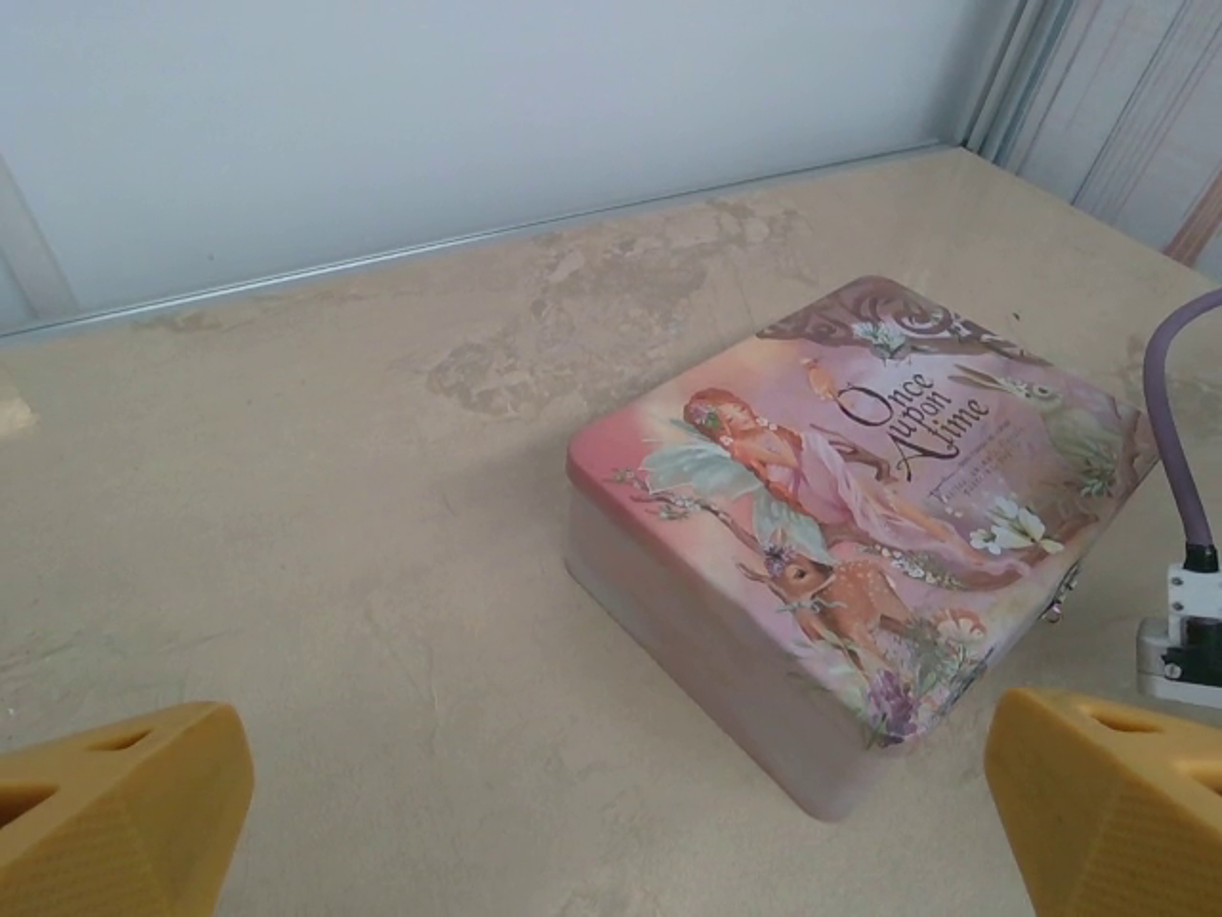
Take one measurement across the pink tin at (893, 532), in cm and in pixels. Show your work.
Physical size: about 18.3 cm
Edges: (716, 355), (1007, 647)
Size in the image = sqrt((1007 - 716)^2 + (647 - 355)^2) = 412 px
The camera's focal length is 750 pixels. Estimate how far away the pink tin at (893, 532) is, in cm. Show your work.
Distance from the camera = focal length * physical size / size in the image = 750 * 18.3 / 412 = 33.3 cm
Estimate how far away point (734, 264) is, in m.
0.602
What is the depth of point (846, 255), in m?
0.628
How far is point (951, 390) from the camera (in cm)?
36.9
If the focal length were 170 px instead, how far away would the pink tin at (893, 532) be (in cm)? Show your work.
Distance from the camera = focal length * physical size / size in the image = 170 * 18.3 / 412 = 7.6 cm
